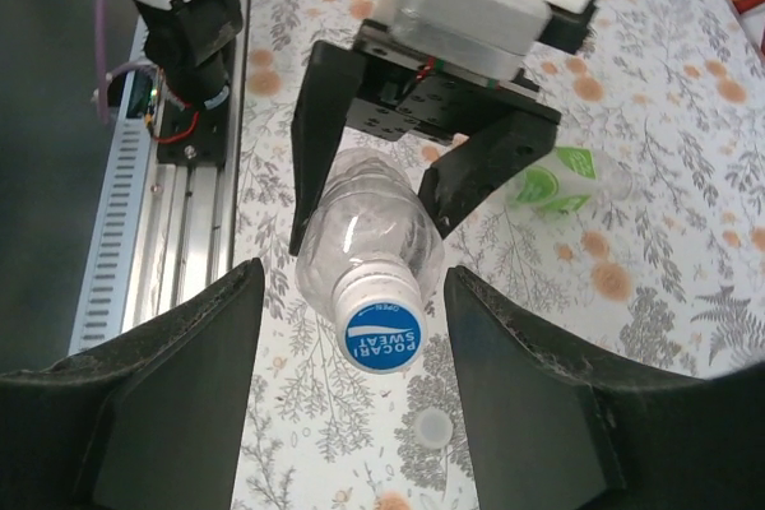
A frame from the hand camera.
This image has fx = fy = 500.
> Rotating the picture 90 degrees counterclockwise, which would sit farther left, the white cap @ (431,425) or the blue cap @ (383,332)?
the blue cap
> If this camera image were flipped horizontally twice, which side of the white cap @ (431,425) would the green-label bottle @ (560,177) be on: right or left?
right
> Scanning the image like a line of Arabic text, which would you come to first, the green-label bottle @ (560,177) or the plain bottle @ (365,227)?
the green-label bottle
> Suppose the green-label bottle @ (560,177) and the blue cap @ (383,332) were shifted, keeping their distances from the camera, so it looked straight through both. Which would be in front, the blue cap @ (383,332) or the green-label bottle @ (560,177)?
the blue cap
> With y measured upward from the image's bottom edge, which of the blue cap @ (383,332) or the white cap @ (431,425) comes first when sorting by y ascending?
the white cap
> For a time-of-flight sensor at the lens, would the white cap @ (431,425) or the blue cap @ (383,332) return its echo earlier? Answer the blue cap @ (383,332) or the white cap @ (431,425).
the blue cap
